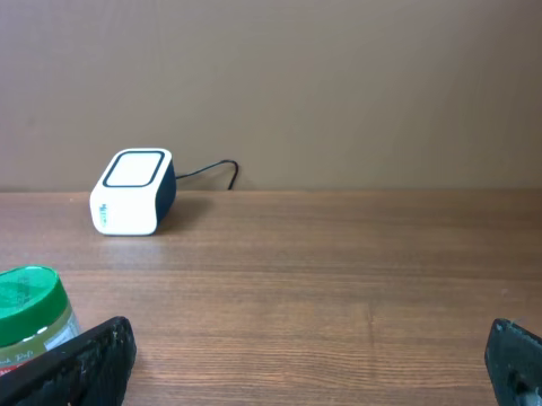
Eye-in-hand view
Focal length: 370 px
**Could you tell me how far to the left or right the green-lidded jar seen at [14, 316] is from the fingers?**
Best guess: 20.5cm left.

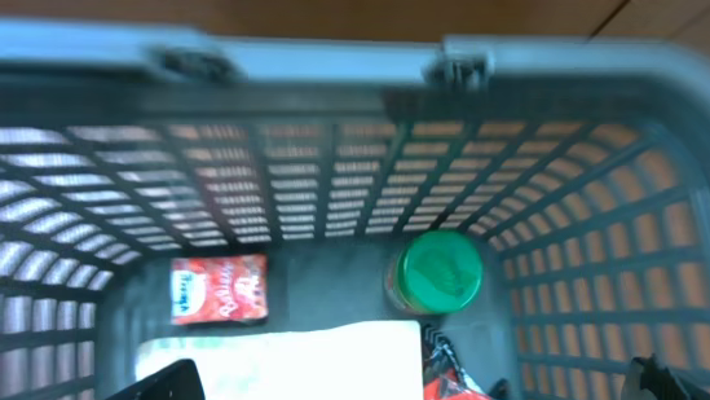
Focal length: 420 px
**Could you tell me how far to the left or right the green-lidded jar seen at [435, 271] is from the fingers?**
Best guess: 1.7cm right.

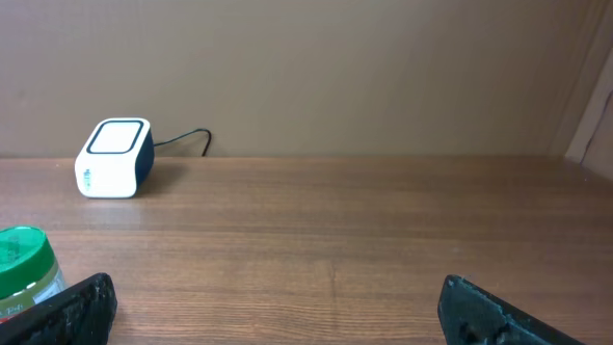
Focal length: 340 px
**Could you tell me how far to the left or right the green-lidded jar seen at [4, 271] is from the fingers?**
Best guess: 20.5cm left.

